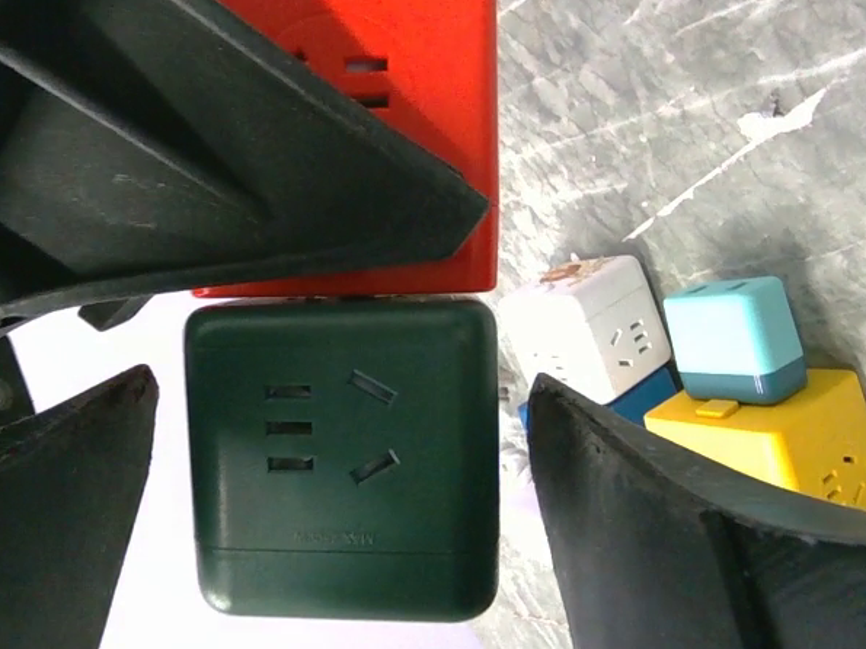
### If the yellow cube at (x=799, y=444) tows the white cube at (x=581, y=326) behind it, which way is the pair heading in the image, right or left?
Right.

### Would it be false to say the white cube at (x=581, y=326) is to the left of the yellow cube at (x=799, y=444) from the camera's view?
No.

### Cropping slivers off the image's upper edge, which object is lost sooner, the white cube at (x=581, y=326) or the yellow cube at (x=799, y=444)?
The white cube.

